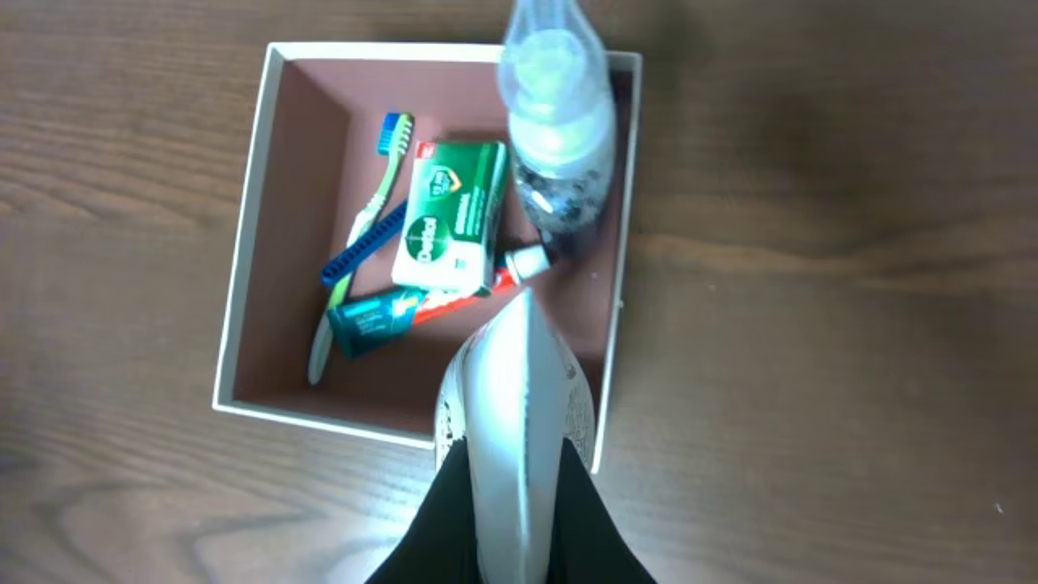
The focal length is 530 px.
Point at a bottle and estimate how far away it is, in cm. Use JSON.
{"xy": [553, 70], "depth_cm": 16.7}
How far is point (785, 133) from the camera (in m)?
0.313
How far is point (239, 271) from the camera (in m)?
0.263
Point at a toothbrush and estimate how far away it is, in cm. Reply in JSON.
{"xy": [398, 124], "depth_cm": 33.9}
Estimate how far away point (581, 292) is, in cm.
32.1
